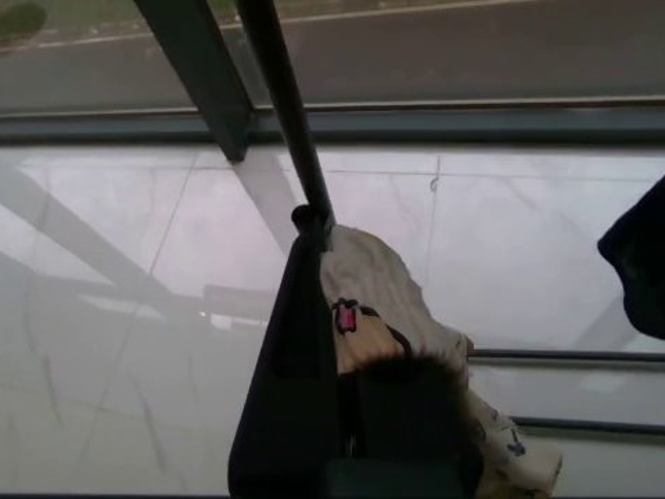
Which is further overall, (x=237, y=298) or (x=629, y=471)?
(x=237, y=298)

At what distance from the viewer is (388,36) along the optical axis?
3.734 ft

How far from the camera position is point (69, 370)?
1168 mm

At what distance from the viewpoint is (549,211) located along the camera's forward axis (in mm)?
1192

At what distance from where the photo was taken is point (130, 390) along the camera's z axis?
1.123 meters

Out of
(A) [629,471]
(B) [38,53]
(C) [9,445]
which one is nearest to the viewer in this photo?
(A) [629,471]

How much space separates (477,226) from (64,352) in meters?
1.177

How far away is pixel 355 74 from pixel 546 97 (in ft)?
1.693

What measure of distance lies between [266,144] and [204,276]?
481 millimetres

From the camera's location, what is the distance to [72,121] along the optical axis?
1.561 metres

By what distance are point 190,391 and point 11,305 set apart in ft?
2.250

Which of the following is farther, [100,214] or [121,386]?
[100,214]

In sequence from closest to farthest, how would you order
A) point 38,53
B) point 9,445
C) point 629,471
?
point 629,471, point 9,445, point 38,53

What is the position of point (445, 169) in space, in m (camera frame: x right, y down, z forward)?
(0.306, -0.221, 1.290)

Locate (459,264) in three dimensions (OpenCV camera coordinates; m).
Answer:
(0.310, 0.037, 1.166)

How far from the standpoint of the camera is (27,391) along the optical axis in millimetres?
1155

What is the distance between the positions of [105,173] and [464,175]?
1.169 meters

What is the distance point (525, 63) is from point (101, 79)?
1.228m

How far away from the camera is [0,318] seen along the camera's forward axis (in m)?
1.278

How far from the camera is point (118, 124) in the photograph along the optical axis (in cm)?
152.2

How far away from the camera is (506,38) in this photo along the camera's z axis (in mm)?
1115

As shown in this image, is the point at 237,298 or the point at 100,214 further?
the point at 100,214

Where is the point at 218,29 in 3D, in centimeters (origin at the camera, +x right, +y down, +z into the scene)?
(-30.4, -57.8, 115.9)
